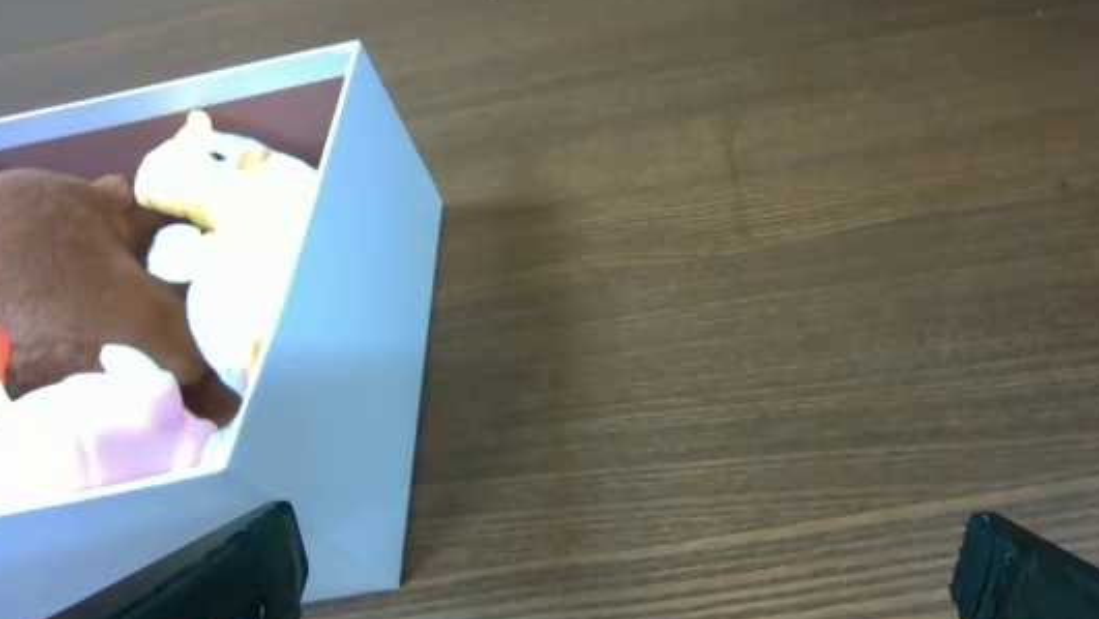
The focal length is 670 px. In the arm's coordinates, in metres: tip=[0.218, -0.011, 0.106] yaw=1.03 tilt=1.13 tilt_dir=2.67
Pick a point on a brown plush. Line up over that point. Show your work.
Brown plush: at (75, 297)
Going straight down, the gripper lands: below the picture
Gap right in the picture ≈ -0.217 m
Gap up in the picture ≈ 0.116 m
Picture right, in the arm's axes = (cos(yaw), sin(yaw)) = (cos(1.03), sin(1.03)) = (0.515, 0.857)
Picture up, in the arm's axes = (-sin(yaw), cos(yaw)) = (-0.857, 0.515)
Move = gap right × picture right + gap up × picture up = -0.217 × (0.515, 0.857) + 0.116 × (-0.857, 0.515) = (-0.211, -0.126) m
Target = tip + move = (0.218, -0.011) + (-0.211, -0.126) = (0.007, -0.137) m
Length of the move = √((-0.211)² + (-0.126)²) = 0.246 m
Lined up already (within 0.02 m)? 0.246 ≥ 0.02, so no
